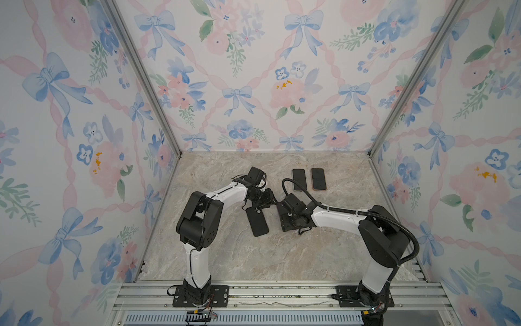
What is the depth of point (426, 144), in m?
0.862
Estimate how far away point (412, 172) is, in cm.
94.2
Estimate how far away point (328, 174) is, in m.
1.136
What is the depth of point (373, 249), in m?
0.496
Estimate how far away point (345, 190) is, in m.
1.071
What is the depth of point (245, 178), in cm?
80.2
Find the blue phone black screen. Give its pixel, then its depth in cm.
(299, 178), 110.3 cm
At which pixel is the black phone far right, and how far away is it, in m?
(318, 183), 1.086 m
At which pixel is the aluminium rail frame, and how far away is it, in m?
(419, 296), 0.771 m
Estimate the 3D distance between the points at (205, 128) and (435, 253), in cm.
121.0
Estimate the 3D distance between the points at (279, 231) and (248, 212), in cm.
17.8
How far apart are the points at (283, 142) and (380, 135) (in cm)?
55.1
